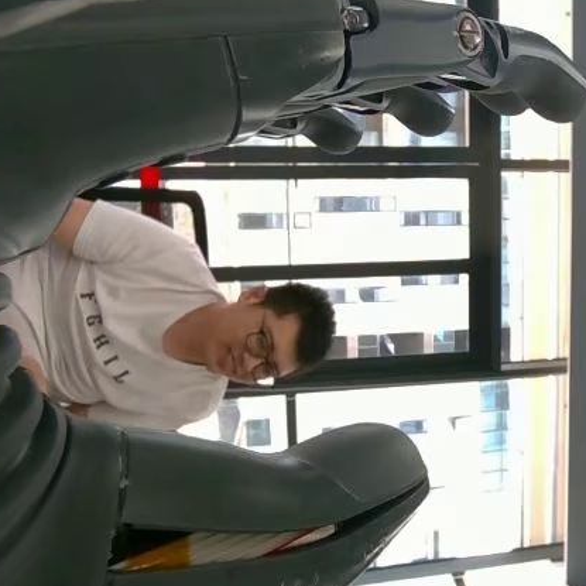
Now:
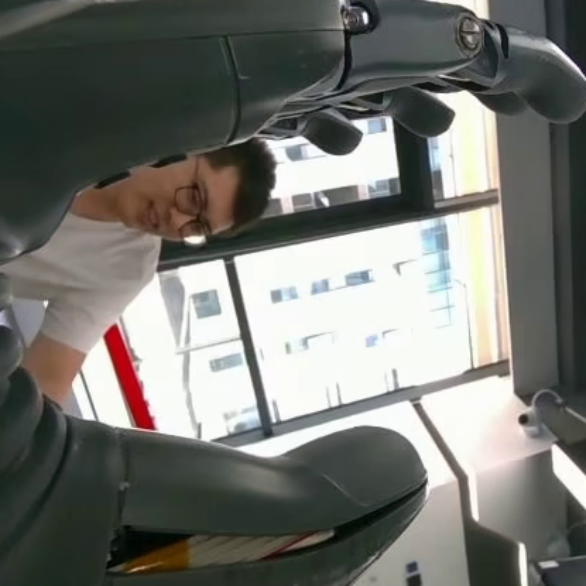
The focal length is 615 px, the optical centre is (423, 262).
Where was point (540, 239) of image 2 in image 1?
out of view
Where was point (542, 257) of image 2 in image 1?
out of view
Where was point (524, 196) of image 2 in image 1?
out of view
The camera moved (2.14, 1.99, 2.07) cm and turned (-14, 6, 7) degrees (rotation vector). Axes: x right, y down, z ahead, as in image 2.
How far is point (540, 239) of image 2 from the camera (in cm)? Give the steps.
Match in image 1: out of view, so can't triangulate
Estimated depth ≈ 305.6 cm
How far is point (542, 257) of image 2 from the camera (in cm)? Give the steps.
Match in image 1: out of view, so can't triangulate
Estimated depth ≈ 308.6 cm
